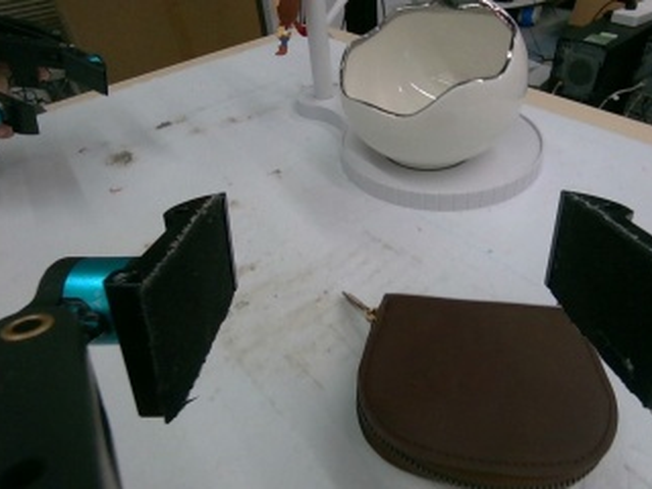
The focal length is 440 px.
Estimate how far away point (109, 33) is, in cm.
158.2
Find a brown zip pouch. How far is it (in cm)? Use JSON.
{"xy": [487, 406], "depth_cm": 17.8}
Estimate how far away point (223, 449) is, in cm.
20.1
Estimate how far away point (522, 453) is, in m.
0.164
